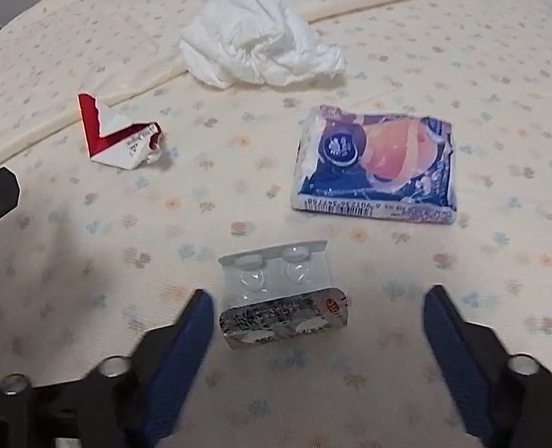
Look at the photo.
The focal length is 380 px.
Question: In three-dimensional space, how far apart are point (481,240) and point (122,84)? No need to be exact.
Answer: 10in.

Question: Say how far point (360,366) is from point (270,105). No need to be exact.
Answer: 6in.

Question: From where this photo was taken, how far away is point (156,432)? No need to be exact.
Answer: 3in.

